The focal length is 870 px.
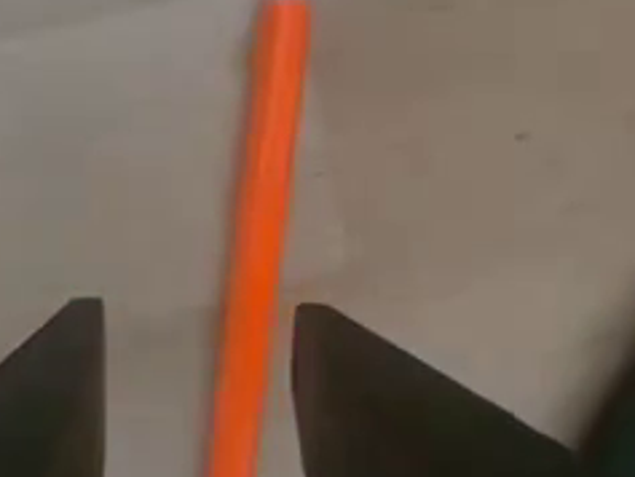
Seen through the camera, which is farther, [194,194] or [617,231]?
[617,231]

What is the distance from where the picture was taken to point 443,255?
15.1 centimetres

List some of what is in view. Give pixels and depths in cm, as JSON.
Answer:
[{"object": "orange pencil", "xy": [255, 215], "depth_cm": 13.6}]

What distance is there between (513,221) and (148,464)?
0.235ft

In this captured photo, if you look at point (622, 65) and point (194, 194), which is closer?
point (194, 194)

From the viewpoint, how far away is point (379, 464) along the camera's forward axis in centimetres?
7.7

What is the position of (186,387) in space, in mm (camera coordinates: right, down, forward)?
(-21, 24, 140)

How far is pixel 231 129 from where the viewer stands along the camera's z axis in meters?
0.14

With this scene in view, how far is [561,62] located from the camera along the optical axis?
0.15 meters

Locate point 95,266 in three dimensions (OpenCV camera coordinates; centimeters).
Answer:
(-3.5, 0.4, 13.3)

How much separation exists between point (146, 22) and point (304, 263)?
46 millimetres

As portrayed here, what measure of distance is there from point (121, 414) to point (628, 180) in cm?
9.3

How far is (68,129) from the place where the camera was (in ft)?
0.42

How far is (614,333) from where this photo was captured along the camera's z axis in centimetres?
16.3

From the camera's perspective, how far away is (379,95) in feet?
0.47

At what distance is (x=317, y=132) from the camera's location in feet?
0.46
